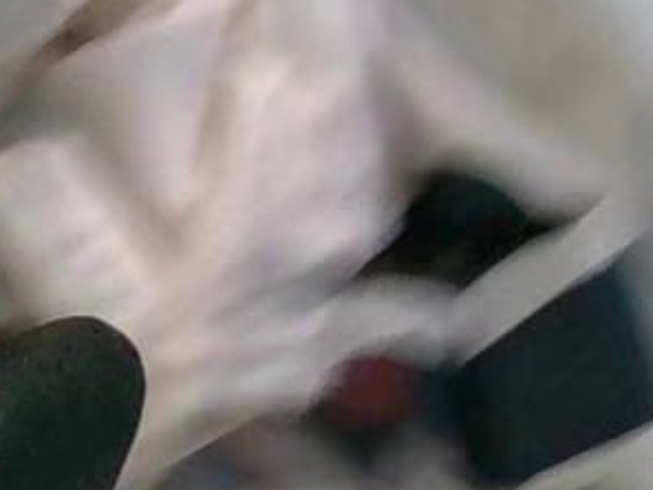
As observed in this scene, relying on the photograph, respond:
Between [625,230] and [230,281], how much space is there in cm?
5.8

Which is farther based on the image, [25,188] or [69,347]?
[25,188]

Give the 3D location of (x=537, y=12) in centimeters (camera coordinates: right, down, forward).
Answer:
(3.1, -3.4, 13.4)

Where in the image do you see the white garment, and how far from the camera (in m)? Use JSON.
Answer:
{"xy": [281, 190], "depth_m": 0.136}

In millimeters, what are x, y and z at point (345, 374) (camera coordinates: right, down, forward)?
(3, 20, 135)

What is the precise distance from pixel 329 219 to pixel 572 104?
0.04 m

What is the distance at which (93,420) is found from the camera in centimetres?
8.5

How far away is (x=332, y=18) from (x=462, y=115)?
0.088ft

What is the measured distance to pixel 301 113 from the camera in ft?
0.46

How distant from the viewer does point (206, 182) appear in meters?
0.14

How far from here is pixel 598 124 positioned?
13.1 cm

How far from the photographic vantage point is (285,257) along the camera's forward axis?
134 mm

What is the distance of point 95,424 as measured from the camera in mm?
86

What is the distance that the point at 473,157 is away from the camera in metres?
0.14

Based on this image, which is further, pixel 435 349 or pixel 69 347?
pixel 435 349

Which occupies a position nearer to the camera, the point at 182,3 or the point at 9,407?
the point at 9,407

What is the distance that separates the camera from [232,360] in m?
0.13

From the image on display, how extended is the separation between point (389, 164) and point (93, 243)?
48 millimetres
